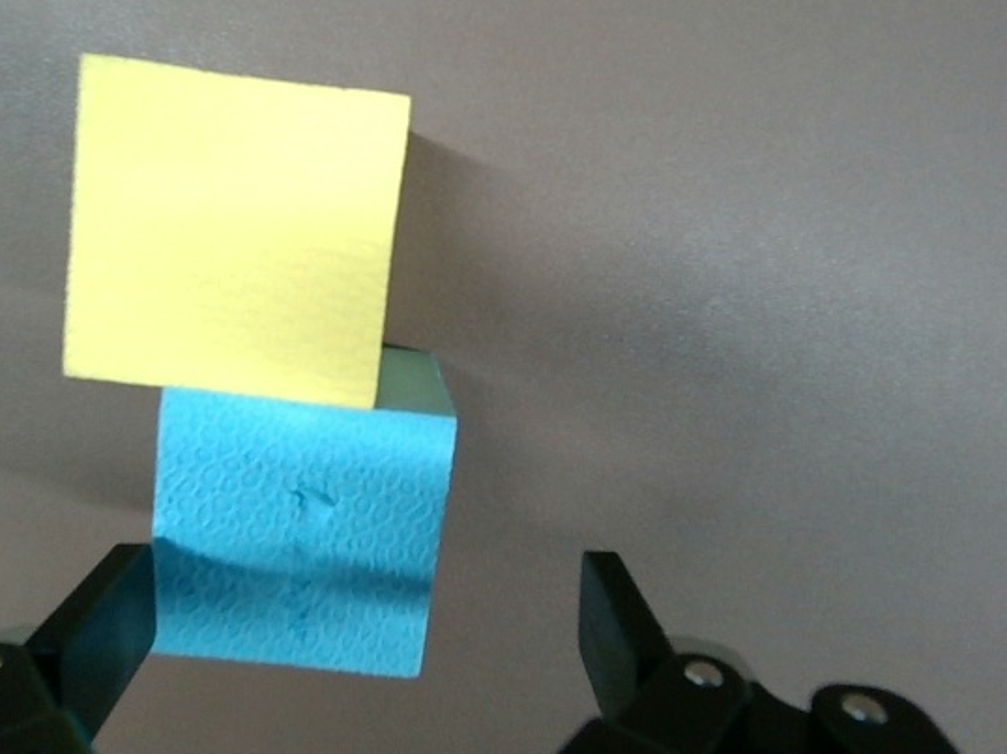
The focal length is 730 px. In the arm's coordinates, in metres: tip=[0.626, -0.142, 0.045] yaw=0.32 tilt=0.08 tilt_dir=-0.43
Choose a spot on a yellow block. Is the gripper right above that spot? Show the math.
Yellow block: at (231, 221)
Where the gripper would land: (368, 587)
Offset right in the picture ≈ -0.023 m
Offset up in the picture ≈ 0.082 m
Picture right, in the arm's axes = (cos(yaw), sin(yaw)) = (cos(0.32), sin(0.32)) = (0.949, 0.315)
Picture up, in the arm's axes = (-sin(yaw), cos(yaw)) = (-0.315, 0.949)
Move = offset right · picture right + offset up · picture up = -0.023 · (0.949, 0.315) + 0.082 · (-0.315, 0.949) = (-0.048, 0.071) m
Target = tip + move = (0.626, -0.142) + (-0.048, 0.071) = (0.578, -0.071) m
Length of the move = √((-0.048)² + 0.071²) = 0.086 m
Lined up (within 0.02 m)? 0.086 ≥ 0.02, so no
